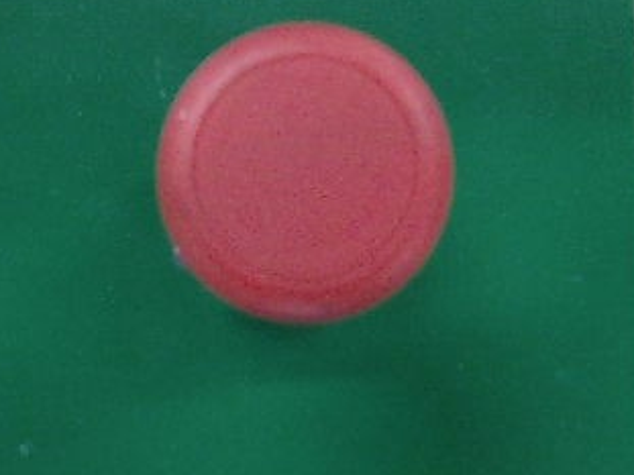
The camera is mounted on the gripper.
Length of the straight line joining point [286, 47] and point [272, 325], in inches? Number only.
=> 2.2
Quick sanity check: point [272, 325] more than 14 in out from the camera?
=> no
What distance is point [100, 174] from the camera at, in inches? Number only.
=> 7.5
Camera distance of point [72, 21], in inches? Number only.
=> 7.5
